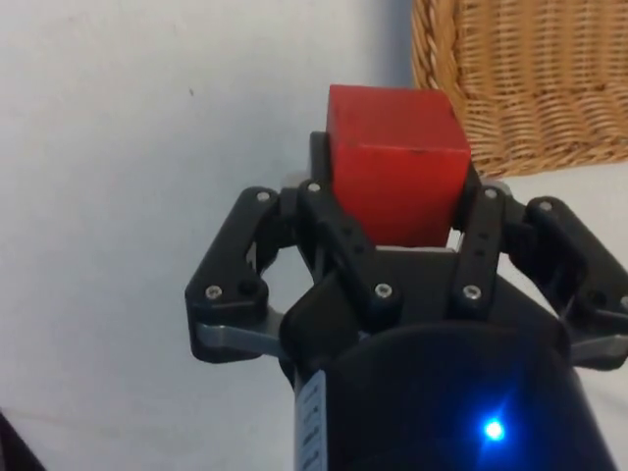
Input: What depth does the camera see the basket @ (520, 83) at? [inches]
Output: 16.0 in or so.
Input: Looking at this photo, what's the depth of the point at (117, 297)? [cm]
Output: Its depth is about 52.2 cm.
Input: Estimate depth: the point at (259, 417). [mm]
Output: Its depth is about 620 mm.
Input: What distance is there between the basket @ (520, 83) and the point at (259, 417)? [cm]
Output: Roughly 40.8 cm in a straight line.
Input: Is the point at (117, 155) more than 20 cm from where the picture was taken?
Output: Yes.
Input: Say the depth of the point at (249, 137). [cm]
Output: I'd estimate 43.8 cm.
